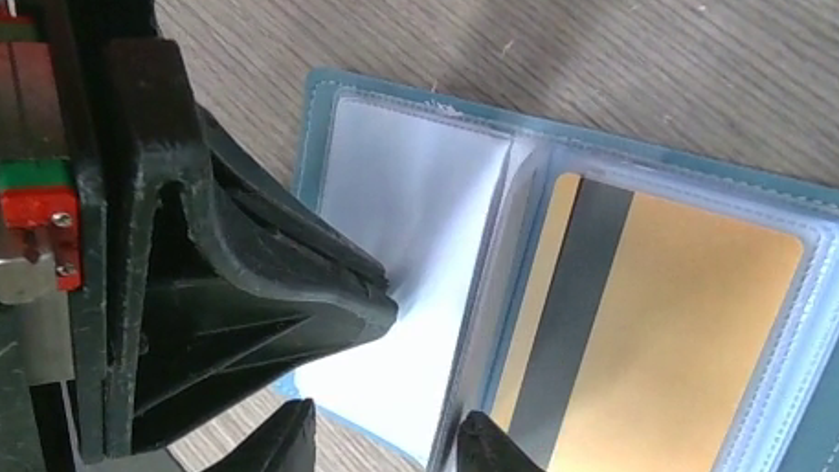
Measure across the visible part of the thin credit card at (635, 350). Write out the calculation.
True size ≈ 5.7 cm
Edges: (519, 303), (744, 394)
Size in the image = √((744 - 519)² + (394 - 303)²) = 243 px
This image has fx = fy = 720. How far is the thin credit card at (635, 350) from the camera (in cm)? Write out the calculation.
Depth = focal length × true size / size in the image = 720 × 5.7 / 243 = 16.9 cm
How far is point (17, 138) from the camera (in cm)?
8.0
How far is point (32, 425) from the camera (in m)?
0.112
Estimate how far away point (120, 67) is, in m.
0.090
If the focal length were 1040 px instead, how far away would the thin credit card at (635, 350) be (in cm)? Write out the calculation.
Depth = focal length × true size / size in the image = 1040 × 5.7 / 243 = 24.4 cm
